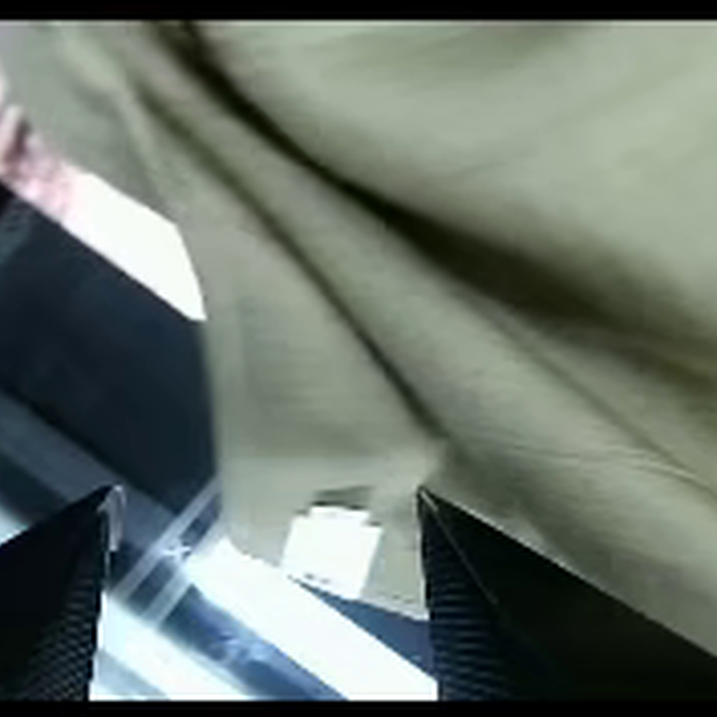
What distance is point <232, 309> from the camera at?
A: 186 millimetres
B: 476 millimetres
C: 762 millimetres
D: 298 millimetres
A
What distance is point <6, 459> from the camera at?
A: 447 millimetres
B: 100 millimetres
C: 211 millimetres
C
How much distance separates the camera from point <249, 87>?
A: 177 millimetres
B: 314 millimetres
A
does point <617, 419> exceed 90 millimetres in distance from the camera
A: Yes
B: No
A
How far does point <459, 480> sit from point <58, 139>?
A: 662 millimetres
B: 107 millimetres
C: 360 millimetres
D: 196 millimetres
B
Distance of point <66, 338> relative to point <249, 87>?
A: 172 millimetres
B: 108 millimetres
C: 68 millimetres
C
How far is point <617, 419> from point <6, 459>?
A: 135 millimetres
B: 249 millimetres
A
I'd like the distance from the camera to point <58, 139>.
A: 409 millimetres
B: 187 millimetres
B
